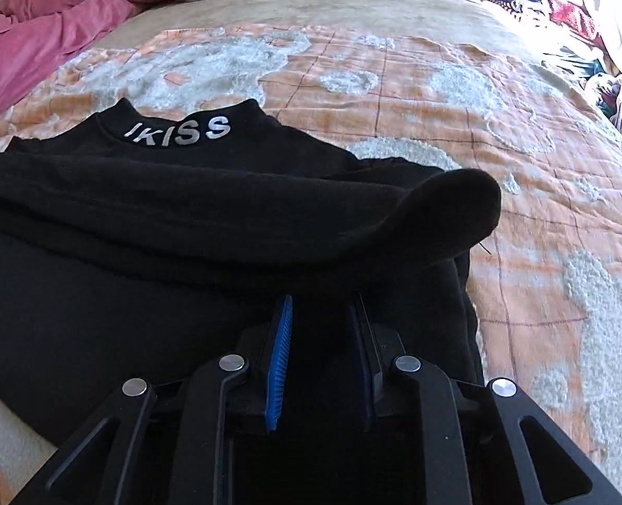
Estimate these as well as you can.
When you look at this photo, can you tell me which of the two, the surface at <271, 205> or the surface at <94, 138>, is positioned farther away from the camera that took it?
The surface at <94, 138>, I'd say.

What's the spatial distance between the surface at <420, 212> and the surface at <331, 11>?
roughly 63.3 centimeters

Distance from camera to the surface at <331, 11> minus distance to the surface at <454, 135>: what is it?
I'd say 28.4 centimeters.

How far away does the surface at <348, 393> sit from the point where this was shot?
The depth is 11.3 centimeters.

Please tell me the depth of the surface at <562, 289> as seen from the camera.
Close to 14.4 centimeters.

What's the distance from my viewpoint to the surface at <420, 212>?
Looks like 9.4 centimeters.

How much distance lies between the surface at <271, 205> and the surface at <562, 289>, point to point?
About 17.0 centimeters apart.

